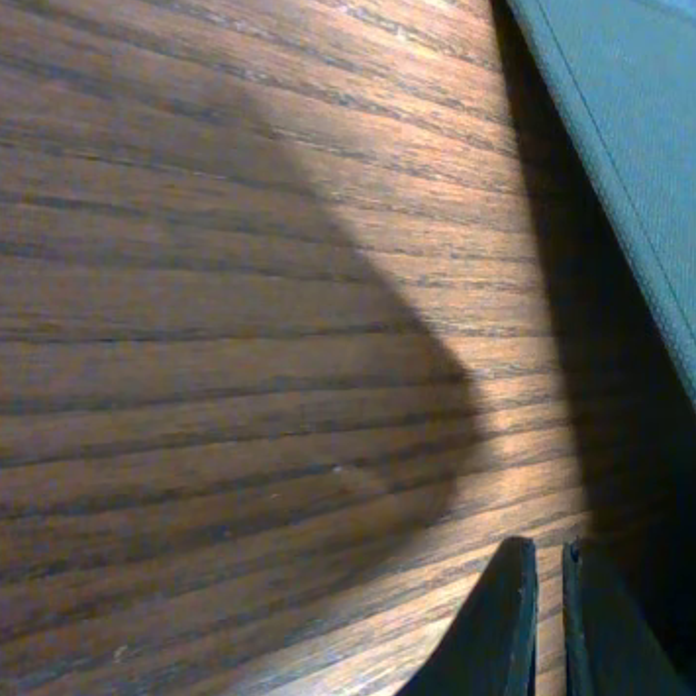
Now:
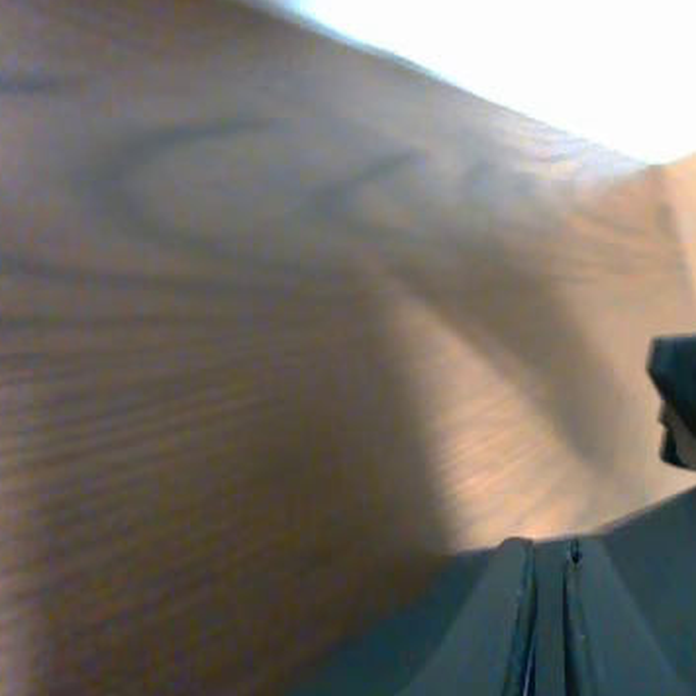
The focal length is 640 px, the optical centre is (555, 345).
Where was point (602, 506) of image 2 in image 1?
out of view
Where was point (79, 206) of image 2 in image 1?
out of view
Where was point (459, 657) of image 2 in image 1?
on the gripper
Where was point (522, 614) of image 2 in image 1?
on the gripper
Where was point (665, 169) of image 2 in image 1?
out of view
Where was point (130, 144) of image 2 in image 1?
out of view
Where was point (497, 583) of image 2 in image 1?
on the gripper
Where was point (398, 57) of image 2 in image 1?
out of view
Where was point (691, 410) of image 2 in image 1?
moved
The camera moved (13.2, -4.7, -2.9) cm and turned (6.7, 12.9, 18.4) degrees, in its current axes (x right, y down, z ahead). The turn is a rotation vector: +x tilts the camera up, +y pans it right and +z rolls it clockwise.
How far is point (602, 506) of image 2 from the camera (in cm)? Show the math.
Same point in image 1: out of view, so can't triangulate
Depth ~ 50.4 cm
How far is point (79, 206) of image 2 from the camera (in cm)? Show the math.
Same point in image 1: out of view, so can't triangulate
Depth ~ 21.1 cm
